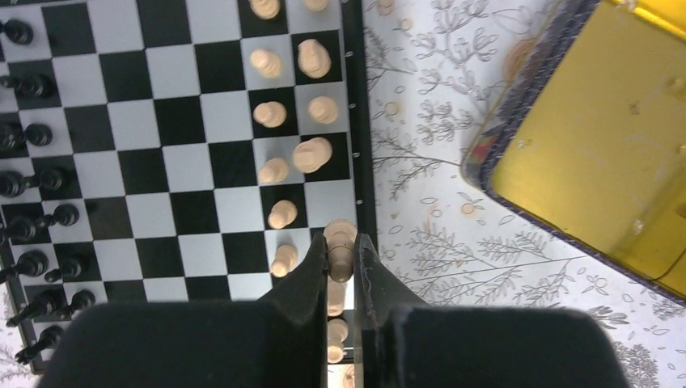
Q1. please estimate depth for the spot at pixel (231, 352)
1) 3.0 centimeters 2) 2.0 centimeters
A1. 1

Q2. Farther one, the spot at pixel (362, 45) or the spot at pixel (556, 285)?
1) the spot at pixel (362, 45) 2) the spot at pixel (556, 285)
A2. 2

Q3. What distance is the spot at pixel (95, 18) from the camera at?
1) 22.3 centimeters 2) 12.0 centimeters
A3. 1

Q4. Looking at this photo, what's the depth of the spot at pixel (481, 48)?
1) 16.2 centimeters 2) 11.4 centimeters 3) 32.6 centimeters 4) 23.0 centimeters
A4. 4

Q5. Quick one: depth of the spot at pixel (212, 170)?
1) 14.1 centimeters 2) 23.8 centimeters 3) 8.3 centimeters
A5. 2

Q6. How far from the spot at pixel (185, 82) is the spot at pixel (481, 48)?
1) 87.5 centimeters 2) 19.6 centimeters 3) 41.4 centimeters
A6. 2

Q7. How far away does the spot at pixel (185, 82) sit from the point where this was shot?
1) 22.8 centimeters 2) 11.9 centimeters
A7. 1

